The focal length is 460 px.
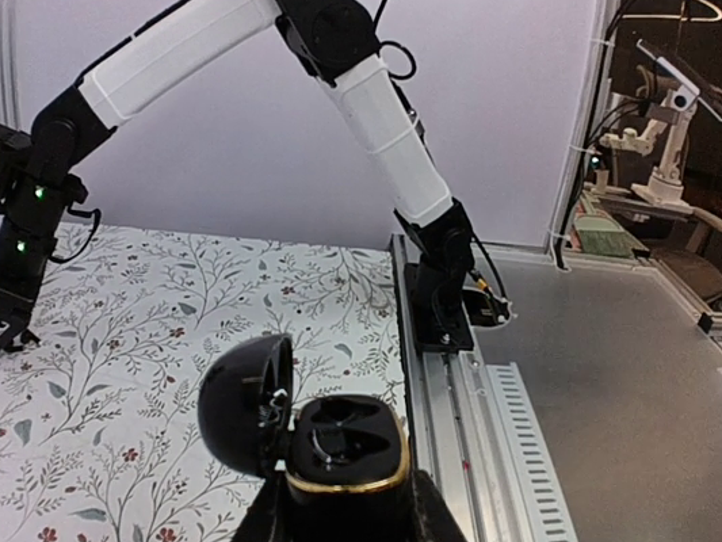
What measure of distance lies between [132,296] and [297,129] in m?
0.356

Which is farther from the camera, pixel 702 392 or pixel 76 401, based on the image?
pixel 702 392

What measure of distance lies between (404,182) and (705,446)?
0.448m

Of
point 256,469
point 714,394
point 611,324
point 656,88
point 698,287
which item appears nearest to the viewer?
point 256,469

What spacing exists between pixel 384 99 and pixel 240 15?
0.497 ft

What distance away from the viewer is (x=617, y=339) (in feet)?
1.865

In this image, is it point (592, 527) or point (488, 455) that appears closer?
point (592, 527)

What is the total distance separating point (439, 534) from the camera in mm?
67

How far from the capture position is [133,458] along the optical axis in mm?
337

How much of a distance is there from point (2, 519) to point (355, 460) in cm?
36.7

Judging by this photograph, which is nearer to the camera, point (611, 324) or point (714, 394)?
point (714, 394)

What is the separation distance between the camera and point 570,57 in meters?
0.632

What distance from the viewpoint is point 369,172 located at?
730 millimetres

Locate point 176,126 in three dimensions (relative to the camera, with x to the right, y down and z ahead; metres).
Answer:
(-0.302, -0.236, 0.693)

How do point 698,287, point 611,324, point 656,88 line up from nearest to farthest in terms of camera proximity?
point 611,324, point 656,88, point 698,287

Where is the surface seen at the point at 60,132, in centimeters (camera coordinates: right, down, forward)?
(-24.3, -11.1, 30.7)

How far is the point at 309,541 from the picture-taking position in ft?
0.227

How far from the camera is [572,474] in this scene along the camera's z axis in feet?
1.205

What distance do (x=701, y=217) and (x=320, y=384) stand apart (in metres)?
1.996

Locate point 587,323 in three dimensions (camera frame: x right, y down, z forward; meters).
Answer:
(0.318, 0.075, 0.597)

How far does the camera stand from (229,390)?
3.22 inches

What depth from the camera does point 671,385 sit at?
482 mm

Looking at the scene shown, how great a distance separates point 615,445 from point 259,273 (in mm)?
494
